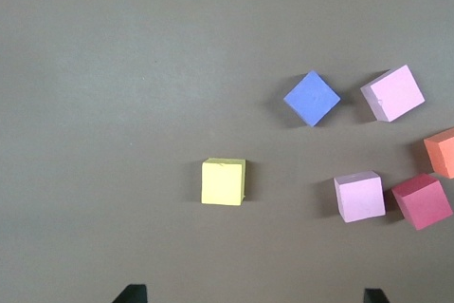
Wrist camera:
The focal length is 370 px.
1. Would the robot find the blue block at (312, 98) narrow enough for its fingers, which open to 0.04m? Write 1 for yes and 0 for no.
0
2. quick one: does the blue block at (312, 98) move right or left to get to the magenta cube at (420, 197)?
Right
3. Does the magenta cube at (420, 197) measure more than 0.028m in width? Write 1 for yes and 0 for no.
1
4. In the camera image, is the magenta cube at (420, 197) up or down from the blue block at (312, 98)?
Down
